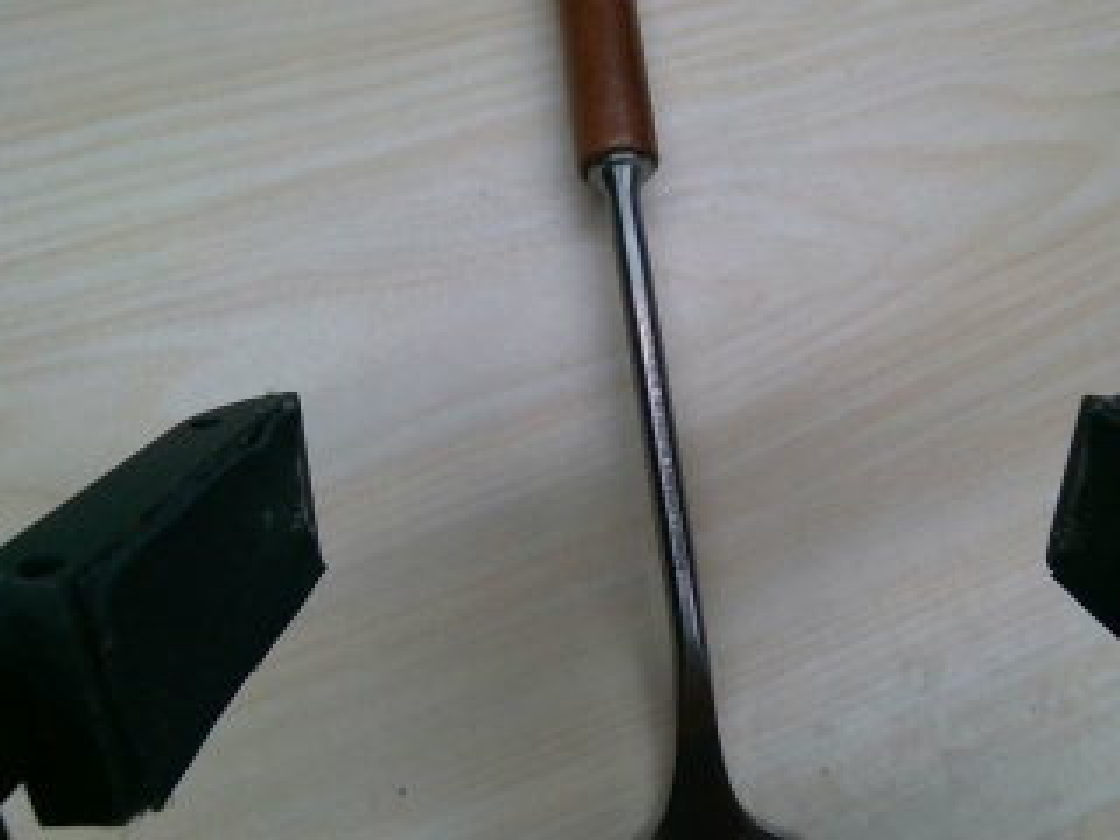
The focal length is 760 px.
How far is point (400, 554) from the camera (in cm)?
15.2
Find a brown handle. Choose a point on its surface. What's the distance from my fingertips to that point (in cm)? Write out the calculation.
Where the fingertips would meet: at (697, 434), depth ≈ 11.2 cm
Brown handle: at (617, 124), depth ≈ 15.6 cm
Ahead = object depth - fingertip depth = 15.6 - 11.2 = 4.4 cm
Right of the fingertips ≈ -1.2 cm
Down from the fingertips ≈ -6.3 cm
Straight-line distance = √(ahead² + right² + down²) = √(4.4² + (-1.2)² + (-6.3)²) = 7.8 cm
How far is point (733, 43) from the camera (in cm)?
18.5
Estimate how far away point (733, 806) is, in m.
0.15
